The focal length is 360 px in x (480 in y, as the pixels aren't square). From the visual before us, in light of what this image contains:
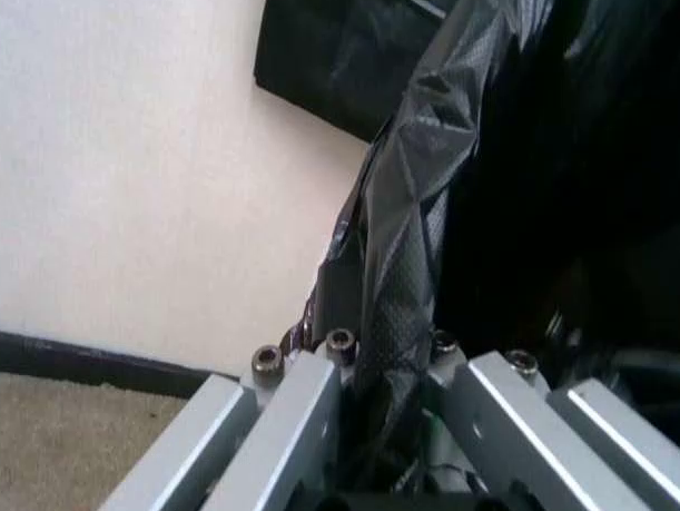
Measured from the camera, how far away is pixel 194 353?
0.547m

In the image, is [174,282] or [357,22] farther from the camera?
[174,282]

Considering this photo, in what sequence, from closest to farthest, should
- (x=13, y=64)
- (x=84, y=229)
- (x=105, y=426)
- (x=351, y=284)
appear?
(x=351, y=284)
(x=13, y=64)
(x=84, y=229)
(x=105, y=426)

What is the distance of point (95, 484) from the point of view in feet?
1.508

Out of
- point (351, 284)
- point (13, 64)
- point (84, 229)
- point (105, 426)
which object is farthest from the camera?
point (105, 426)

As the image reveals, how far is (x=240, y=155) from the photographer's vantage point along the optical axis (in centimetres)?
42.7

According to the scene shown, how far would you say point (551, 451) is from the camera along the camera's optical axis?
0.064 metres

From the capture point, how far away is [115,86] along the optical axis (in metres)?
0.376

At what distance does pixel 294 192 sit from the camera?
0.458 m

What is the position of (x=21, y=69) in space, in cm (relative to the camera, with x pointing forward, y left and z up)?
(35.8, 32.2, 14.1)

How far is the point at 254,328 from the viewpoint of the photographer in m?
0.544

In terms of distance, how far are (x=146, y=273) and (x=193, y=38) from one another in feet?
0.789

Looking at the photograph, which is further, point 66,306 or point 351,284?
point 66,306

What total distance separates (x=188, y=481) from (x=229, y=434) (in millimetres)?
12

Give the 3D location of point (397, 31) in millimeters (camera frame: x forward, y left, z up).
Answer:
(365, -59, 170)

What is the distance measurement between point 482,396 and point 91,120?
0.452 metres

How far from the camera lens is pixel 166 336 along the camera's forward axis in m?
0.526

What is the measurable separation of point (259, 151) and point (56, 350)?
1.215 ft

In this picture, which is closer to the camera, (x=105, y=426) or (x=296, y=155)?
(x=296, y=155)

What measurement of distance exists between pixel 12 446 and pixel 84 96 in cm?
34.8

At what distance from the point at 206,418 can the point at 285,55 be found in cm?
35.0

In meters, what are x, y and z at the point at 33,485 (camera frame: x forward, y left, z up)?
(0.434, 0.374, -0.211)

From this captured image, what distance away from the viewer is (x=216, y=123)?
40.7 cm
